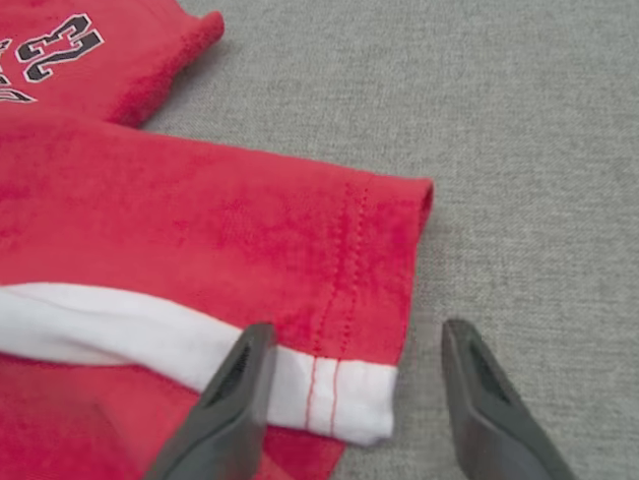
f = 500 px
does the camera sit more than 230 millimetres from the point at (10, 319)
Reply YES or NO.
NO.

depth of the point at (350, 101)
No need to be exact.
About 16 centimetres.

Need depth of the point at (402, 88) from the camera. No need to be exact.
About 16 centimetres.

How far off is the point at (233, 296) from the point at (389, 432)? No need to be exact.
About 4 centimetres.

